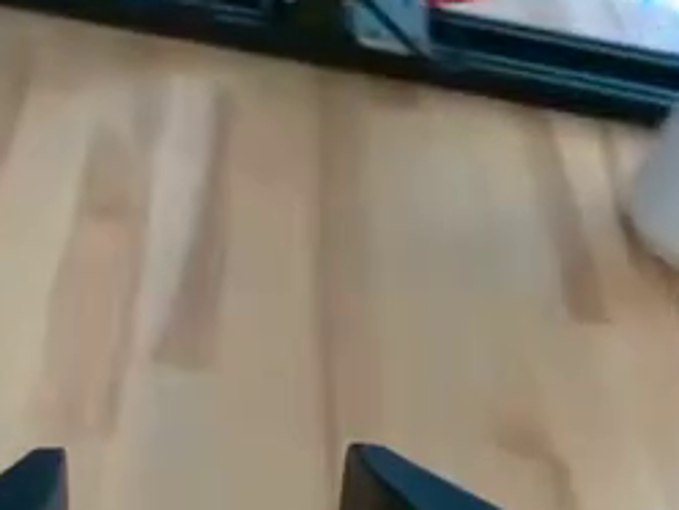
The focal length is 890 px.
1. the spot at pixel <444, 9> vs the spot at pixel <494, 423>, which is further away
The spot at pixel <444, 9>
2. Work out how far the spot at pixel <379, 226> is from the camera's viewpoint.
Approx. 0.542 m
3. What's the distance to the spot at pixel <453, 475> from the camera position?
Approx. 0.430 m
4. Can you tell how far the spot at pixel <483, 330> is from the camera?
Approx. 0.505 m
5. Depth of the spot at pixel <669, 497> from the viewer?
Approx. 0.462 m
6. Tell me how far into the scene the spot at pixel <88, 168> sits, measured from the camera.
Approx. 0.506 m
